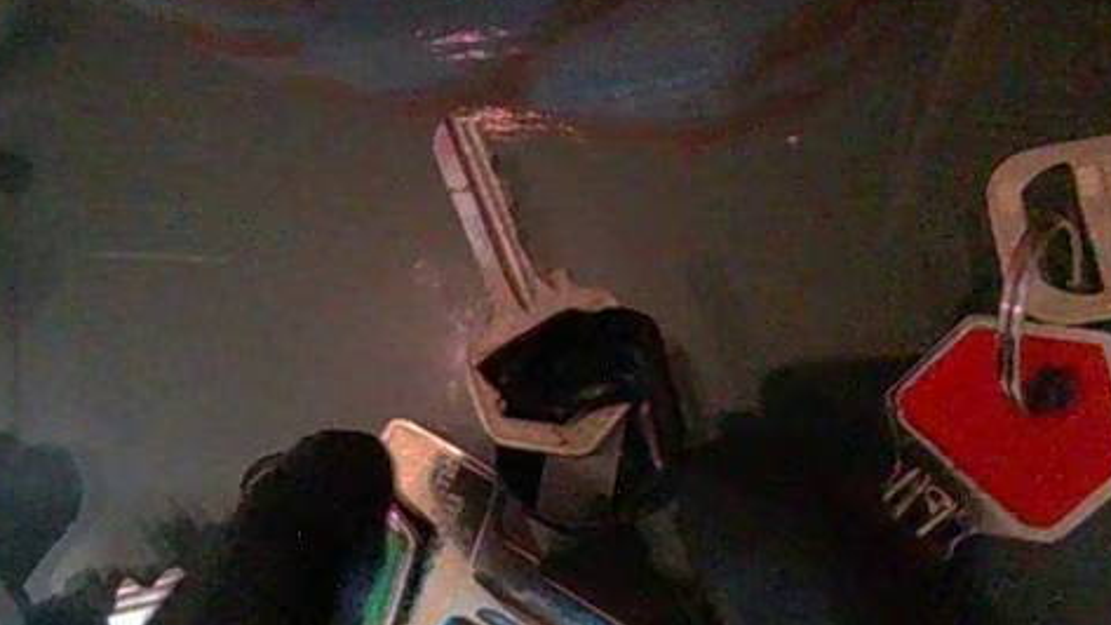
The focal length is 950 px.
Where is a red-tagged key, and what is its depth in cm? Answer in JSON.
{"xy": [1041, 464], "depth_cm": 10.4}
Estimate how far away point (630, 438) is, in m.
0.109
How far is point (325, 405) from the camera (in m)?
0.129
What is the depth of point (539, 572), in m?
0.118
